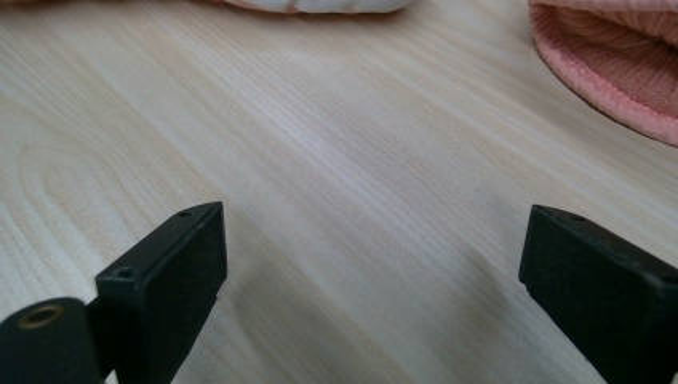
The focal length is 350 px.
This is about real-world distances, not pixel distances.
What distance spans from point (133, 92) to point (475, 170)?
0.133m

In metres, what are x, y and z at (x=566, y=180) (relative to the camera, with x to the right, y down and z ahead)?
(0.082, -0.005, 0.123)

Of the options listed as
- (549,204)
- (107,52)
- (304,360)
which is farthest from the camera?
(107,52)

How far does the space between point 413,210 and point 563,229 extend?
1.89 inches

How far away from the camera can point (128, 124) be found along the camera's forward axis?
12.9cm

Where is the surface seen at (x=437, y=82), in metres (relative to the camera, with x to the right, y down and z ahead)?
(0.040, -0.044, 0.139)

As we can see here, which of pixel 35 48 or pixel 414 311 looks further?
pixel 35 48

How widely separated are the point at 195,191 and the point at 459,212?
0.295 ft

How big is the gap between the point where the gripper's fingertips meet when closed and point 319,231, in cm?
1.6

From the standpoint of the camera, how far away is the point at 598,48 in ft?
0.431

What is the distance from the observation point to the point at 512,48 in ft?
0.481

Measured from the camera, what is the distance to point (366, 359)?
99mm

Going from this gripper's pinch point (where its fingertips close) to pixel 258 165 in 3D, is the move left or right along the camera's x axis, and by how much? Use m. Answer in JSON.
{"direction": "left", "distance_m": 0.037}

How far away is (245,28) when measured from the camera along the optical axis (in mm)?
149

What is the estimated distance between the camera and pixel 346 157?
0.125 metres

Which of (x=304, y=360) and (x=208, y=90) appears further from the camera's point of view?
(x=208, y=90)

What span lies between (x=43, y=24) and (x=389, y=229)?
169mm

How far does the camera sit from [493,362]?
0.326ft

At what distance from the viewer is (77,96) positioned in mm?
133

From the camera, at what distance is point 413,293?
107 millimetres

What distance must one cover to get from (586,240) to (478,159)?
0.196 feet

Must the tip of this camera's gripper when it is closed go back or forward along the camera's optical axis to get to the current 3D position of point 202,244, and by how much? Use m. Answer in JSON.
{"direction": "back", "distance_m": 0.039}

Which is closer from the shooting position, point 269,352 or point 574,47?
point 269,352

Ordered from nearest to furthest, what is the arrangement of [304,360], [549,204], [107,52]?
[304,360] < [549,204] < [107,52]

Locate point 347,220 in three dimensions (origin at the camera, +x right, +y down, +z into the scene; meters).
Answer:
(0.003, 0.009, 0.116)

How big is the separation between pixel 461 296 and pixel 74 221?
12.7 cm

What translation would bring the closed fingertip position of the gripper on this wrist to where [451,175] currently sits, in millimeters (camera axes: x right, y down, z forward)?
(31, -15, 10)
